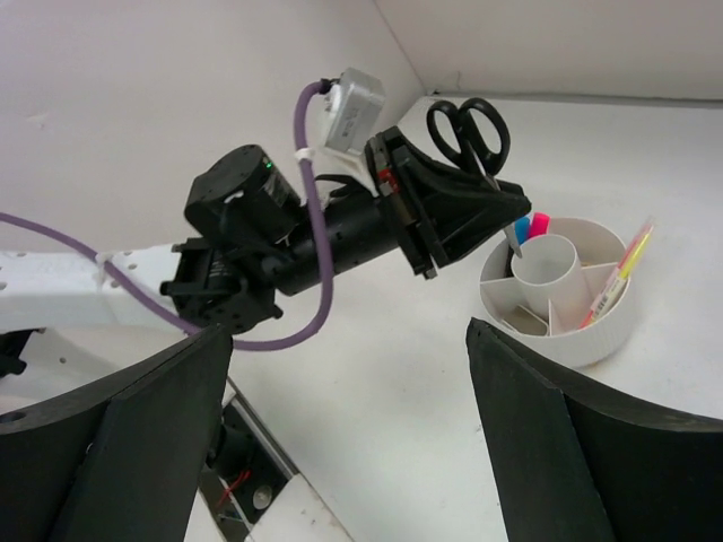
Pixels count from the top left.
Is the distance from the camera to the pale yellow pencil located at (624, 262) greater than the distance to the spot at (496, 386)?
yes
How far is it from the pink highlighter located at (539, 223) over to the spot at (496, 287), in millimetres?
The pink highlighter located at (539, 223) and the spot at (496, 287) are 82 mm apart.
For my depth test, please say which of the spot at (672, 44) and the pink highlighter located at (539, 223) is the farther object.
In this photo, of the spot at (672, 44) and the pink highlighter located at (539, 223), the more distant one is the spot at (672, 44).
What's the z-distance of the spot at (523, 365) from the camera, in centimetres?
The range from the camera to the spot at (523, 365) is 10.0 cm.
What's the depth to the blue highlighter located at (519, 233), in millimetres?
The distance between the lens and the blue highlighter located at (519, 233) is 487 mm.
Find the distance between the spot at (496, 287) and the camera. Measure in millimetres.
From where the picture was taken, the spot at (496, 287) is about 487 mm away.
